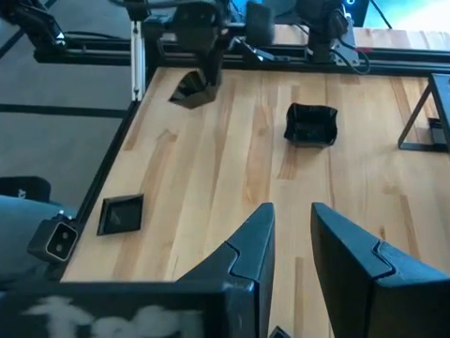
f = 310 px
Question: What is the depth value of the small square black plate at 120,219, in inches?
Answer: Somewhere near 18.1 in.

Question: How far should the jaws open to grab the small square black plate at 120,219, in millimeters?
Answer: Looks like 60 mm.

